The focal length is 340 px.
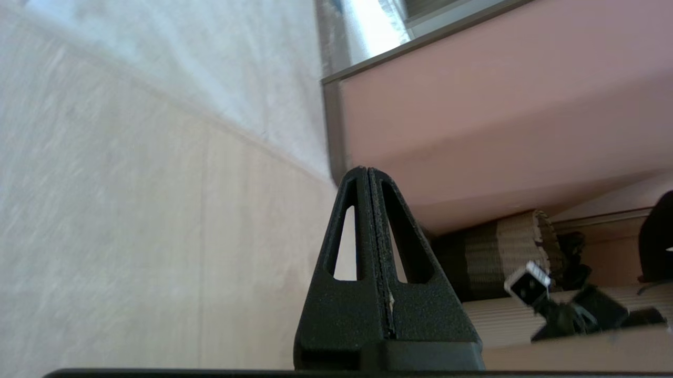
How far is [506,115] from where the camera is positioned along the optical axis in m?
0.664
